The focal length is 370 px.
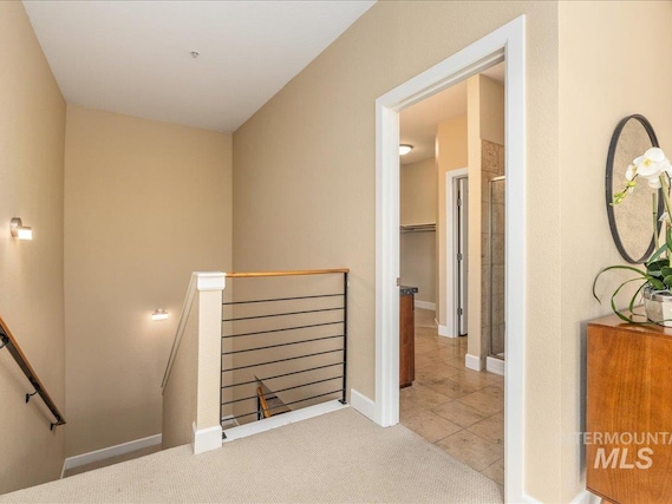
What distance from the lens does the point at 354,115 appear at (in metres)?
2.63

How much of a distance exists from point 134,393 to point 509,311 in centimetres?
462

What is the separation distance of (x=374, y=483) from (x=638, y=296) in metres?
1.74

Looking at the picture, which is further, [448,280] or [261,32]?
[448,280]

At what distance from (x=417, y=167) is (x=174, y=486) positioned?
6364 mm

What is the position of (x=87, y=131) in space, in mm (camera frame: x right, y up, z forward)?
(-2950, 1430, 4233)

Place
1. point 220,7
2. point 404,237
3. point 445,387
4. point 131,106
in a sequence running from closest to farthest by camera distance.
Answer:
1. point 220,7
2. point 445,387
3. point 131,106
4. point 404,237

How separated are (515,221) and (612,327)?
551 mm

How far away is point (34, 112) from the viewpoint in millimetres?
2776

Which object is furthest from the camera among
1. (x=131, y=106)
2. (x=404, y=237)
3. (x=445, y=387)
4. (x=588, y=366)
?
(x=404, y=237)

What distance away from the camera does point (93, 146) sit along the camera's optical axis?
14.0 feet

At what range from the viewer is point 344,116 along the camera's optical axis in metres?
2.74

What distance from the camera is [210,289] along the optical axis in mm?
2073

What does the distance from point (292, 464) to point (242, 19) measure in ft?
9.58

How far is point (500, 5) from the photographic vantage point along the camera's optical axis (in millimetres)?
1706

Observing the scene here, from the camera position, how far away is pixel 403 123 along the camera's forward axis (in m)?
4.89

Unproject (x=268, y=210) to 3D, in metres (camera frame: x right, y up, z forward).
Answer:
(-0.76, 0.46, 4.06)

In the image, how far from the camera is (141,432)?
4.57 metres

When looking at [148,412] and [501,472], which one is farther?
[148,412]

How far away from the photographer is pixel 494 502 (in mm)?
1669

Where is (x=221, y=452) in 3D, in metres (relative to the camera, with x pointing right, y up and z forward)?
(-0.64, -1.12, 2.02)

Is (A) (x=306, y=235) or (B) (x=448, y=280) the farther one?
(B) (x=448, y=280)

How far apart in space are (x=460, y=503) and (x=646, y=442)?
77 cm
